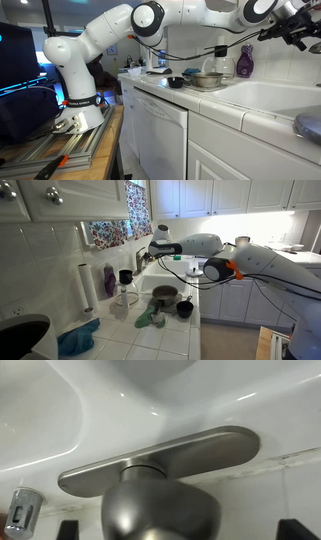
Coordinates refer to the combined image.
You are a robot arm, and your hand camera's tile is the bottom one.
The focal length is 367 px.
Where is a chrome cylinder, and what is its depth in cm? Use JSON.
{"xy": [24, 513], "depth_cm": 51.1}
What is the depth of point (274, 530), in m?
0.369
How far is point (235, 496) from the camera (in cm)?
41.0
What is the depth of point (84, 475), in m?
0.456
